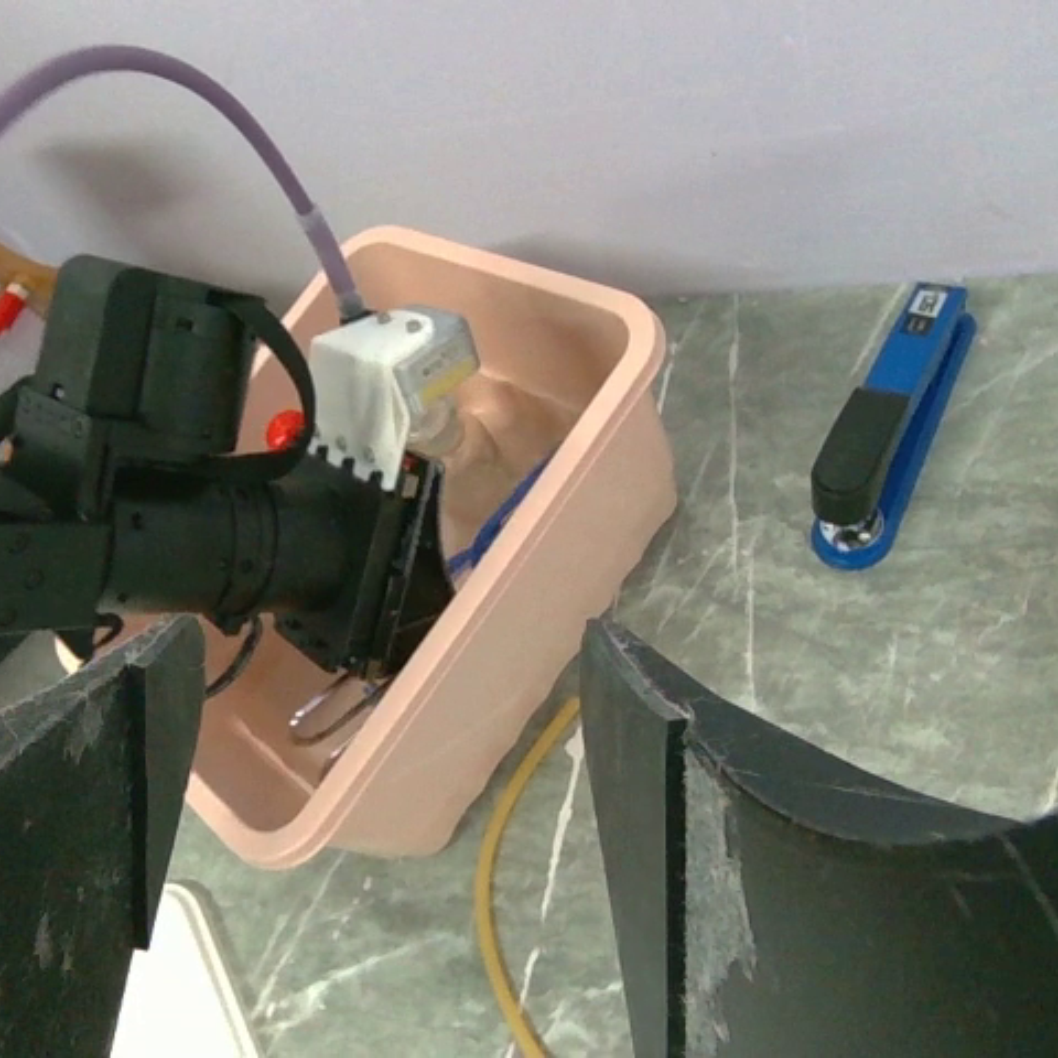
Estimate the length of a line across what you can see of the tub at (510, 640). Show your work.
Real size ≈ 28.0 cm
Edges: (367, 851), (541, 268)
Apparent size = √((541 - 367)² + (851 - 268)²) = 608 px
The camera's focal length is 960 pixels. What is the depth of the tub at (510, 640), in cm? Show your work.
Distance from the camera = focal length × real size / apparent size = 960 × 28.0 / 608 = 44.2 cm
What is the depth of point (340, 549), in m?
0.388
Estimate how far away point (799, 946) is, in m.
0.062
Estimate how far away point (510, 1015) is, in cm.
44.3
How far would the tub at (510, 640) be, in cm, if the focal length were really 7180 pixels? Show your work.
Distance from the camera = focal length × real size / apparent size = 7180 × 28.0 / 608 = 330.7 cm
